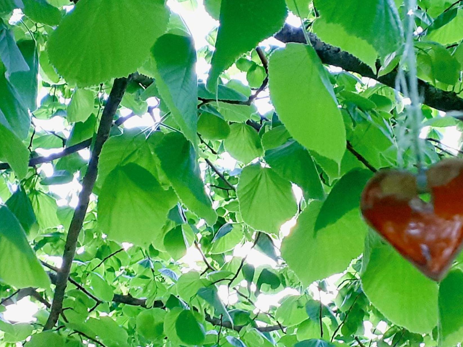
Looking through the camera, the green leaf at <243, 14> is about 45.1 cm away.
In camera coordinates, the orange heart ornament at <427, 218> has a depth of 35.5 cm.
